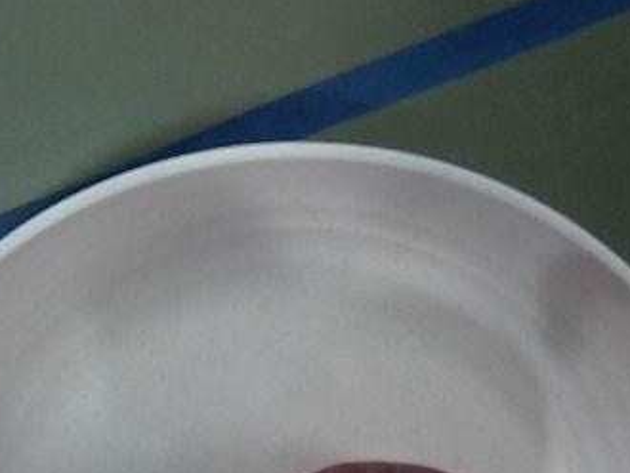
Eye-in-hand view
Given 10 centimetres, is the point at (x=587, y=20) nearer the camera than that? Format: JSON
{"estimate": false}

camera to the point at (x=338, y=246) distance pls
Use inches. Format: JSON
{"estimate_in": 7.4}

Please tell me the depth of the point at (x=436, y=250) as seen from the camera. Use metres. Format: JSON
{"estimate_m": 0.187}

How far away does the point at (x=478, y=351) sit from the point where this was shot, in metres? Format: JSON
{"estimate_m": 0.200}

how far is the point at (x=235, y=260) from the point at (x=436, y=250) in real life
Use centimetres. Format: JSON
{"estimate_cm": 4.2}

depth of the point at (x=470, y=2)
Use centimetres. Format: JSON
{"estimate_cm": 19.2}

